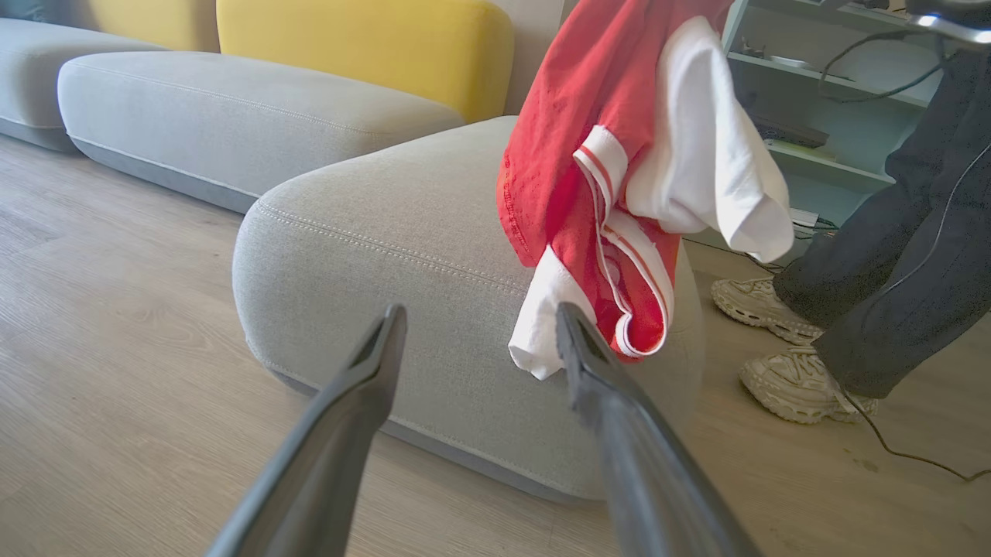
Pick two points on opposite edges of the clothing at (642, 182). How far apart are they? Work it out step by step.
Physical size ≈ 17.1 cm
Endpoints: (499, 194), (779, 171)
Apparent size = √((779 - 499)² + (194 - 171)²) = 281 px
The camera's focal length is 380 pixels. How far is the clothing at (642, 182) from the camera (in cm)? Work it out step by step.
Depth = focal length × physical size / apparent size = 380 × 17.1 / 281 = 23.1 cm
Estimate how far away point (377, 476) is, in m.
0.512
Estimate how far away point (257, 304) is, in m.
0.450
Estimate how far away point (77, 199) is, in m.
0.951
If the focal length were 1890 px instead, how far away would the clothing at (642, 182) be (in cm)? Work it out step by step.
Depth = focal length × physical size / apparent size = 1890 × 17.1 / 281 = 115.0 cm
